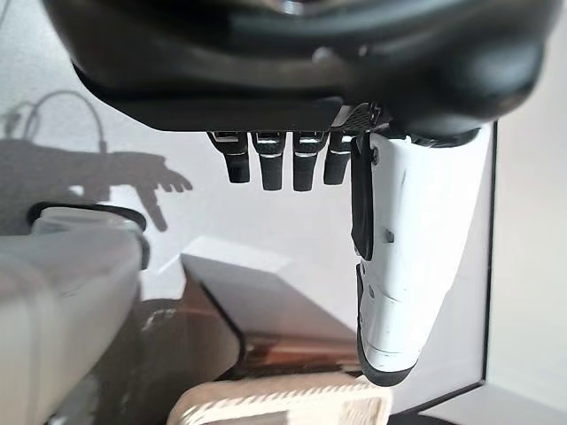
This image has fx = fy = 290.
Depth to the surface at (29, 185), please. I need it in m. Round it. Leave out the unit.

0.51

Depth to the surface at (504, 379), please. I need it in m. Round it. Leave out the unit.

1.36

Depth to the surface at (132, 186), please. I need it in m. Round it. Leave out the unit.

0.60

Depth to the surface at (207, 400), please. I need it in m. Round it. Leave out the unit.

0.29

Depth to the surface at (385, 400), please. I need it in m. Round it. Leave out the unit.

0.41

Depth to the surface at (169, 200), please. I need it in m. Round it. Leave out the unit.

0.64

